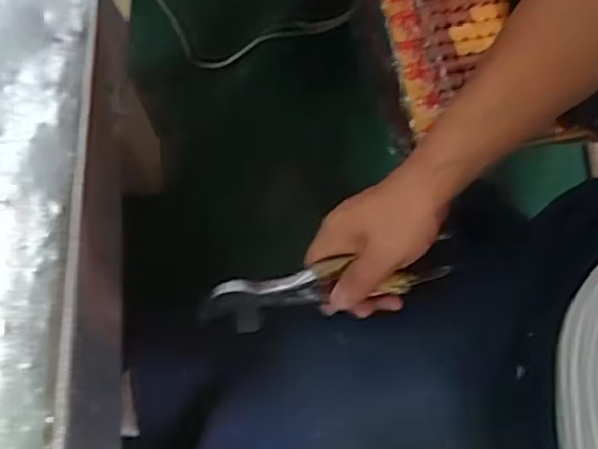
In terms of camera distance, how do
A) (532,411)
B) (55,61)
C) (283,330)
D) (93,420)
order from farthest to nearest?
(283,330) > (532,411) > (55,61) > (93,420)

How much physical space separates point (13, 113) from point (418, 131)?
1.282ft

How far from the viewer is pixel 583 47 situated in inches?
17.11

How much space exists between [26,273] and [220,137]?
77.3 cm

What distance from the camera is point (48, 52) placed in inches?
17.08

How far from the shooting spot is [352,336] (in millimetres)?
522

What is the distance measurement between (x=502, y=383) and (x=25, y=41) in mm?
402

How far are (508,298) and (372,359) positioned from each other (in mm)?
115

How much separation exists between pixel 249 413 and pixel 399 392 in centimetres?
12.7

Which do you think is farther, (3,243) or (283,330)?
(283,330)

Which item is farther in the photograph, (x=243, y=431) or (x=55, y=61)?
(x=243, y=431)

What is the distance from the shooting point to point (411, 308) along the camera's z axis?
1.684 feet

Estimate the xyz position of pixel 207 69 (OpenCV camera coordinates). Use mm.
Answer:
(-148, -249, 1125)

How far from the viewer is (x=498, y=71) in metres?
0.457

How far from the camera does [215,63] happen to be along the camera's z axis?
1.128m

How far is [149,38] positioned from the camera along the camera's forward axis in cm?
105.4

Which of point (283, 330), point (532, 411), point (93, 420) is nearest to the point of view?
point (93, 420)

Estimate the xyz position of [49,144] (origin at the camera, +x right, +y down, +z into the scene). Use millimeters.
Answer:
(-150, -47, 413)

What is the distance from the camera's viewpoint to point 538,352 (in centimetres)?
47.9

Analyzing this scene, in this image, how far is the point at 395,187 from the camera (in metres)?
0.474

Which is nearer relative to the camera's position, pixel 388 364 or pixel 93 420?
pixel 93 420

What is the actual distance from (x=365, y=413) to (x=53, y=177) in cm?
29.3

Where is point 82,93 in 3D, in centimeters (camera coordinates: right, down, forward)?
(-13.3, -7.9, 42.4)
